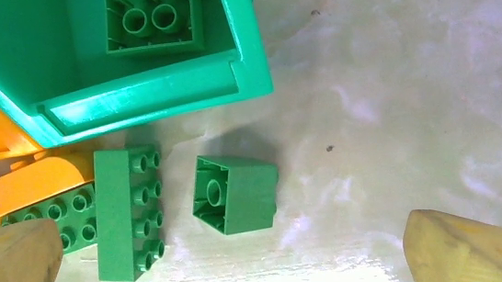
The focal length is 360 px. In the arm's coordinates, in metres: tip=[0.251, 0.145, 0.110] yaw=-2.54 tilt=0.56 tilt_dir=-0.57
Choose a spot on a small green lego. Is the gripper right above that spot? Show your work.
Small green lego: at (236, 193)
Spot straight below the gripper: (271, 180)
Gap right in the picture ≈ -0.014 m
Gap up in the picture ≈ -0.005 m
Picture right, in the arm's axes = (cos(yaw), sin(yaw)) = (cos(-2.54), sin(-2.54)) = (-0.824, -0.566)
Picture up, in the arm's axes = (-sin(yaw), cos(yaw)) = (0.566, -0.824)
Move = gap right * picture right + gap up * picture up = -0.014 * (-0.824, -0.566) + (-0.005) * (0.566, -0.824) = (0.009, 0.012) m
Goal = tip + move = (0.251, 0.145) + (0.009, 0.012) = (0.260, 0.157) m
Length of the move = sqrt(0.009^2 + 0.012^2) = 0.015 m
Lined up (within 0.02 m)? 0.015 < 0.02, so yes
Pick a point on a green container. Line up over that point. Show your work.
Green container: at (150, 96)
Spot straight below the gripper: (271, 180)
Gap right in the picture ≈ -0.051 m
Gap up in the picture ≈ 0.040 m
Picture right, in the arm's axes = (cos(yaw), sin(yaw)) = (cos(-2.54), sin(-2.54)) = (-0.824, -0.566)
Picture up, in the arm's axes = (-sin(yaw), cos(yaw)) = (0.566, -0.824)
Move = gap right * picture right + gap up * picture up = -0.051 * (-0.824, -0.566) + 0.040 * (0.566, -0.824) = (0.065, -0.004) m
Goal = tip + move = (0.251, 0.145) + (0.065, -0.004) = (0.316, 0.141) m
Length of the move = sqrt(0.065^2 + (-0.004)^2) = 0.065 m
Already lined up (within 0.02 m)? 0.065 >= 0.02, so no
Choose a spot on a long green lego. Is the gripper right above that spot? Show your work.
Long green lego: at (126, 212)
Spot straight below the gripper: (271, 180)
Gap right in the picture ≈ -0.068 m
Gap up in the picture ≈ -0.014 m
Picture right, in the arm's axes = (cos(yaw), sin(yaw)) = (cos(-2.54), sin(-2.54)) = (-0.824, -0.566)
Picture up, in the arm's axes = (-sin(yaw), cos(yaw)) = (0.566, -0.824)
Move = gap right * picture right + gap up * picture up = -0.068 * (-0.824, -0.566) + (-0.014) * (0.566, -0.824) = (0.048, 0.050) m
Goal = tip + move = (0.251, 0.145) + (0.048, 0.050) = (0.299, 0.195) m
Length of the move = sqrt(0.048^2 + 0.050^2) = 0.069 m
Lined up (within 0.02 m)? 0.069 >= 0.02, so no
